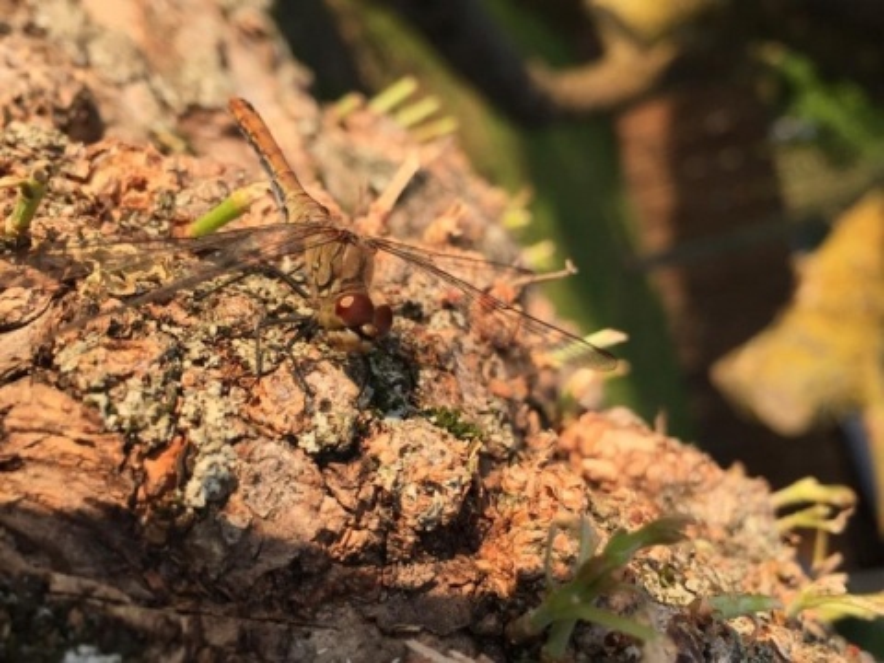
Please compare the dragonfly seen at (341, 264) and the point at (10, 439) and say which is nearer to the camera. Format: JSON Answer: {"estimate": "point at (10, 439)"}
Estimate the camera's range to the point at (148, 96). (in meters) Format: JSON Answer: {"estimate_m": 0.158}
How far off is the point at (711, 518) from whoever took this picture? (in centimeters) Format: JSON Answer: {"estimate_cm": 14.8}
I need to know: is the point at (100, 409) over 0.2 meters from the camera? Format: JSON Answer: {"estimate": false}
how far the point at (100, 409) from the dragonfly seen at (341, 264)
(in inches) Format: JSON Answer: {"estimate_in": 1.2}
